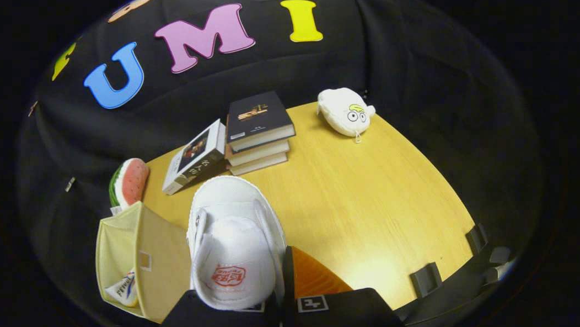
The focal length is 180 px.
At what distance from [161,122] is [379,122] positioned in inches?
34.98

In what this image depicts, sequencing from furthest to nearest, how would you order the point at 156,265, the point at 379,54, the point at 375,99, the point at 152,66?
the point at 375,99 > the point at 379,54 > the point at 152,66 > the point at 156,265

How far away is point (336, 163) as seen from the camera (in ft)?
1.550

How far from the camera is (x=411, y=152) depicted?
0.443 meters

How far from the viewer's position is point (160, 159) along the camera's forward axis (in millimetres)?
671

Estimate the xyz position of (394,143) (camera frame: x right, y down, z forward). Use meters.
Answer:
(0.315, -0.073, 0.480)

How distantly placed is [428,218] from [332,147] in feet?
1.135

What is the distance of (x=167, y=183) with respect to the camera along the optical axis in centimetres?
47.2

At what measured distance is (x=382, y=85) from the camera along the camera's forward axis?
31.43 inches

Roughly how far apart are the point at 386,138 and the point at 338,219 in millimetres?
335

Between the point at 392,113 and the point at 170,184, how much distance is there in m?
1.088

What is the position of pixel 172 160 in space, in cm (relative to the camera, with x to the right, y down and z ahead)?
(-42.8, -2.1, 56.6)

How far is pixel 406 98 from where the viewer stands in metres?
0.736

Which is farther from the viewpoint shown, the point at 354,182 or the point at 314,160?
the point at 314,160

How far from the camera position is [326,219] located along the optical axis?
36.1cm

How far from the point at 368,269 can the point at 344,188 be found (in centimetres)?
22.0

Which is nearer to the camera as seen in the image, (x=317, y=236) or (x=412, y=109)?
(x=317, y=236)

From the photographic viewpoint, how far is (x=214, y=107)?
715 millimetres

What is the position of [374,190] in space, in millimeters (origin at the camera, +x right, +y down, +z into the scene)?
(199, 70, 387)

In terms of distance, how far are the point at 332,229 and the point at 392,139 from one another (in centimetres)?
36.9

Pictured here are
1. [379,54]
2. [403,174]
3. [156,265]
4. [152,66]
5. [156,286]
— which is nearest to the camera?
[156,286]

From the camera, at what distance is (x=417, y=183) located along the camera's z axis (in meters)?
0.369
